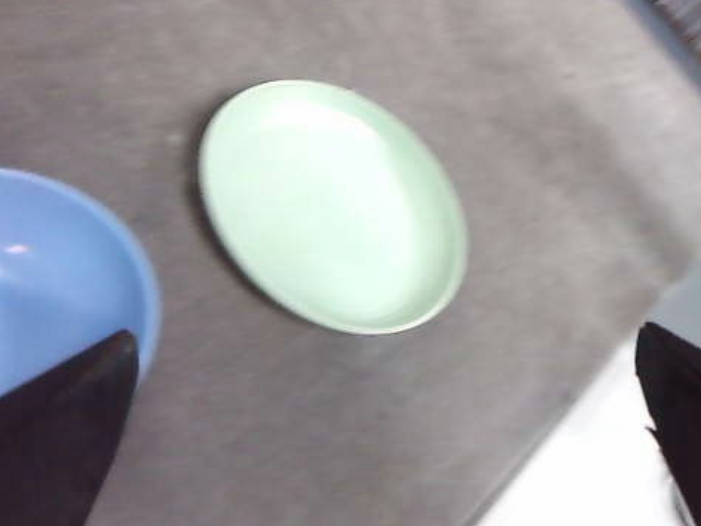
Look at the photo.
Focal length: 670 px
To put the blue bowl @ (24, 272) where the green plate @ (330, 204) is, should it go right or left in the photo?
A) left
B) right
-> B
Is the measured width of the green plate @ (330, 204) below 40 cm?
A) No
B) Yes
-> B
